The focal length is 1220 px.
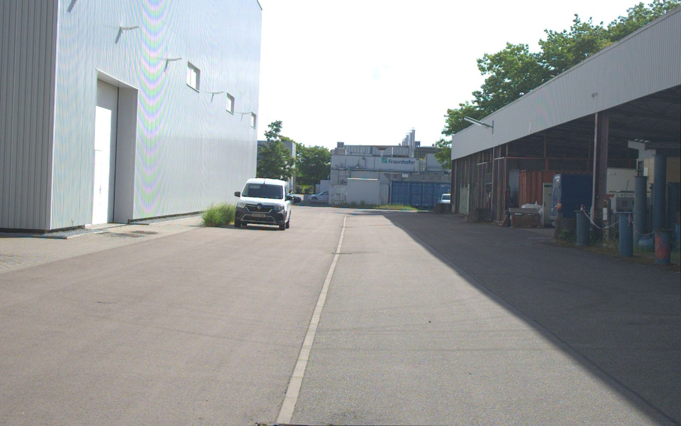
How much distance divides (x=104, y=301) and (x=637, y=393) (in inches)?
291

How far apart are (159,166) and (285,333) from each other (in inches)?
1195

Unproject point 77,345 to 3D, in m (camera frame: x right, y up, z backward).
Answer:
(-2.31, -1.21, -10.77)

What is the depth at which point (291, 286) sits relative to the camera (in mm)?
18543

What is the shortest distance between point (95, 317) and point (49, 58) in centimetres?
1718

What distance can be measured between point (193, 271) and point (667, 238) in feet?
50.0

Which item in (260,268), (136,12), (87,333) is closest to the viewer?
(87,333)

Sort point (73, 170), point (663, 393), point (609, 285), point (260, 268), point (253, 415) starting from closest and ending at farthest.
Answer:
point (253, 415), point (663, 393), point (609, 285), point (260, 268), point (73, 170)

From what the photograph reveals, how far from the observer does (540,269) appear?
23.7 meters

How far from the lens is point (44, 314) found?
12.8 m

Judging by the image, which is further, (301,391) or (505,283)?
(505,283)

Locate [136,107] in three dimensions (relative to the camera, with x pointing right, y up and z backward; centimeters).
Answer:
(-663, 330, -3987)

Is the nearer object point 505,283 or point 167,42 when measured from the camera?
point 505,283

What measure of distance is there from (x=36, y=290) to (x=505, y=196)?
48.9 m

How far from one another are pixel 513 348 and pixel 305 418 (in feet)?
12.5

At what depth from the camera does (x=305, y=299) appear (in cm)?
1680

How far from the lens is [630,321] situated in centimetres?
1416

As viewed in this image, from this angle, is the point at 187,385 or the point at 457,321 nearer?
the point at 187,385

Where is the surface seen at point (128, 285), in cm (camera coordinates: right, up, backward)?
(-291, -106, -1684)

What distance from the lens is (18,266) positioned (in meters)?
18.7

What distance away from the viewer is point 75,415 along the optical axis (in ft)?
25.3

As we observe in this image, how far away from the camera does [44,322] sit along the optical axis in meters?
12.2

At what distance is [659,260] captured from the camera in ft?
90.0
